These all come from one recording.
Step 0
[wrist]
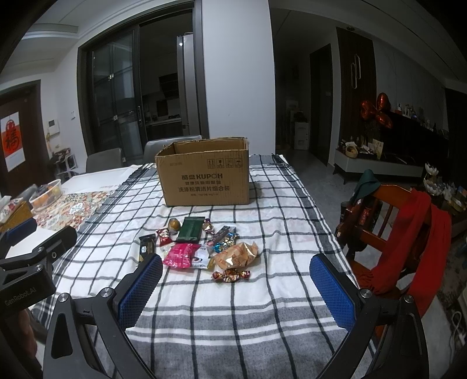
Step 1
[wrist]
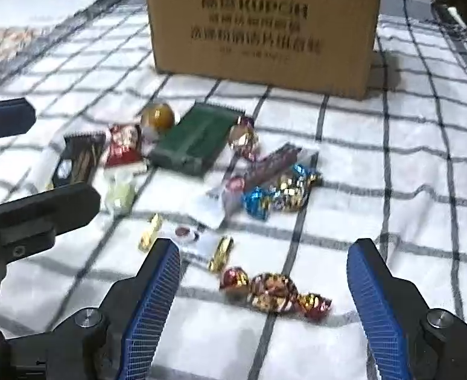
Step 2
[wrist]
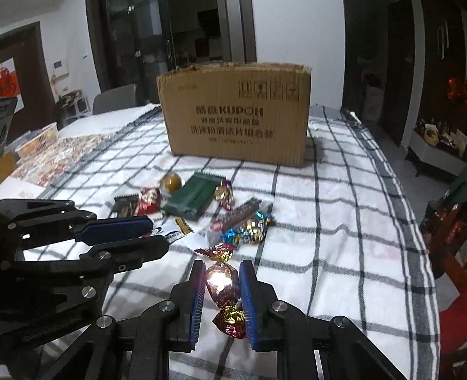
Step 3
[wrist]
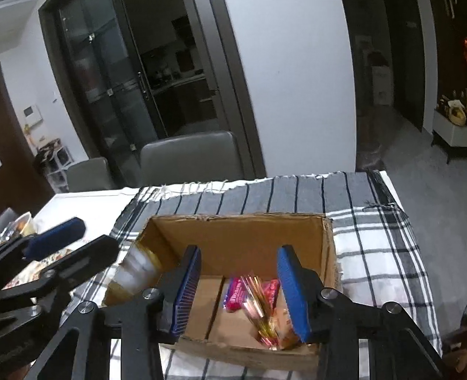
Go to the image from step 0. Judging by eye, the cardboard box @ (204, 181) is 44 cm from the camera.
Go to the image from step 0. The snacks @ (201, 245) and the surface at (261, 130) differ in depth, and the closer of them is the snacks @ (201, 245).
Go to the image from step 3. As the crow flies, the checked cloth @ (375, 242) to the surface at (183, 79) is 352 cm.
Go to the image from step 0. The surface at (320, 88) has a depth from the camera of 245 cm.
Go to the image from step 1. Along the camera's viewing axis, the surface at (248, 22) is 32 cm out.
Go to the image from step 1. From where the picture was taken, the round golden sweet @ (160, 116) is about 32 cm away.
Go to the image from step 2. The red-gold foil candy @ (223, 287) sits 11 cm from the camera.
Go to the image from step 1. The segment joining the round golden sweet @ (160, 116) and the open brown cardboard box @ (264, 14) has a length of 13 cm.
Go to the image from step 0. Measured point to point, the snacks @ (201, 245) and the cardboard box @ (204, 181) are 16 cm apart.
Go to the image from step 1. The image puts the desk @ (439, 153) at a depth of 28 cm.
